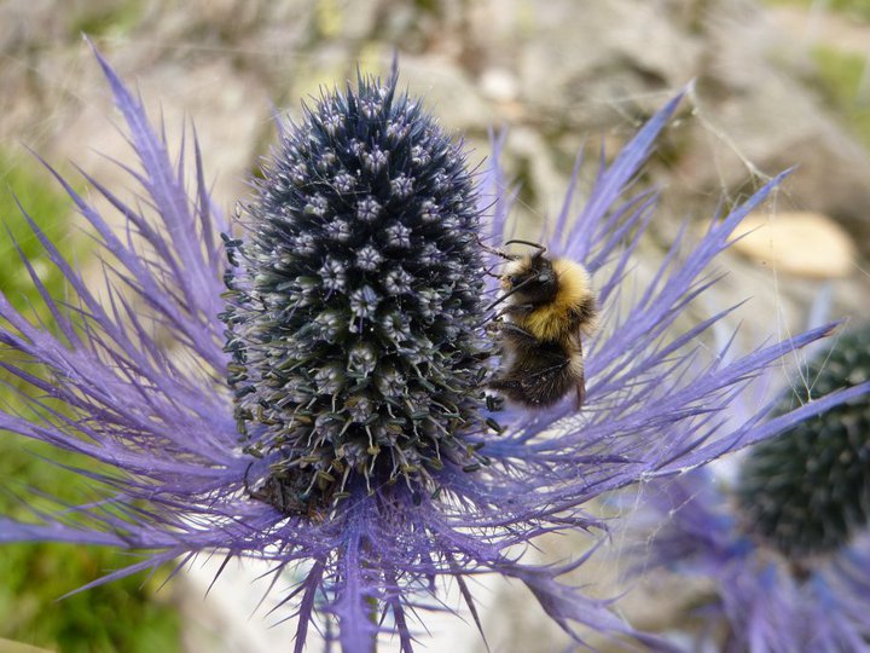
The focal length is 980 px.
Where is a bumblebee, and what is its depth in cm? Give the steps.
Position in the image: (543, 328)
Endpoints: (540, 406), (545, 248)
Apparent size = sqrt((545 - 540)^2 + (406 - 248)^2) = 158 px
True size: about 1.4 cm
Depth = focal length * true size / apparent size = 980 * 1.4 / 158 = 8.7 cm
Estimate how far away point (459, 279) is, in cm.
8.7
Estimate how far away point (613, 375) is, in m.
0.095
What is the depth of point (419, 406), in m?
0.085
